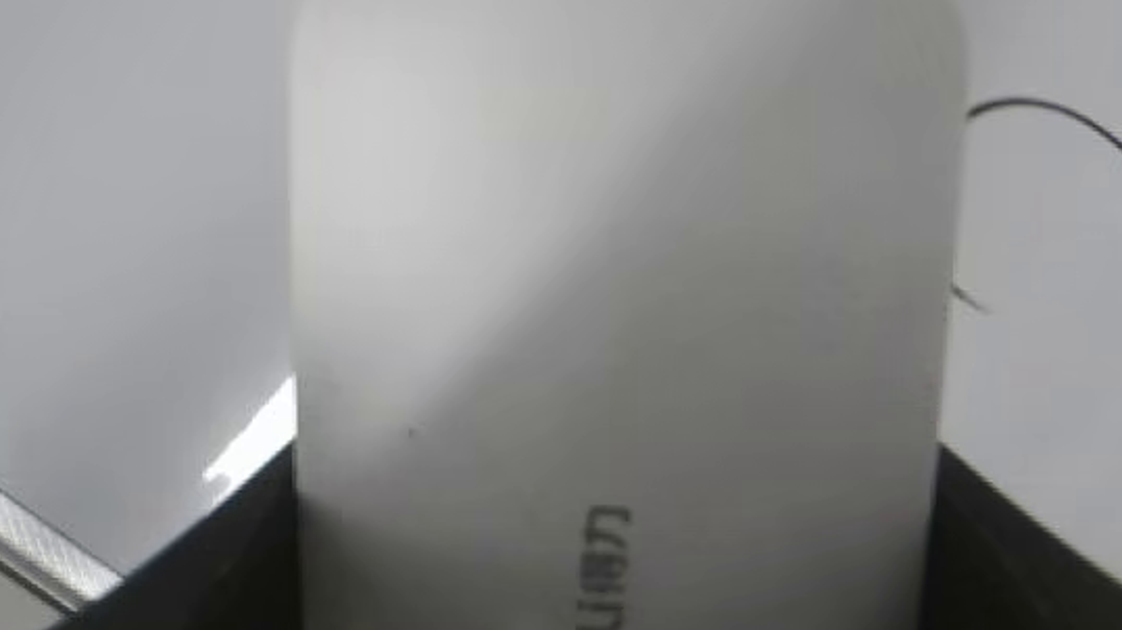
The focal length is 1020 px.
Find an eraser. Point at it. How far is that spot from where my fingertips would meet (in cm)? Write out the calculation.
Where the fingertips would meet: at (604, 497), depth ≈ 12.1 cm
Eraser: at (630, 197), depth ≈ 8.9 cm
Ahead = object depth − fingertip depth = 8.9 − 12.1 = -3.2 cm
Right of the fingertips ≈ 0.3 cm
Down from the fingertips ≈ -3.3 cm
Straight-line distance = √(ahead² + right² + down²) = √((-3.2)² + 0.3² + (-3.3)²) = 4.6 cm
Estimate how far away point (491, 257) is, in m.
0.090
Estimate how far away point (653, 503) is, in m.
0.093
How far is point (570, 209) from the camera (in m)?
0.089
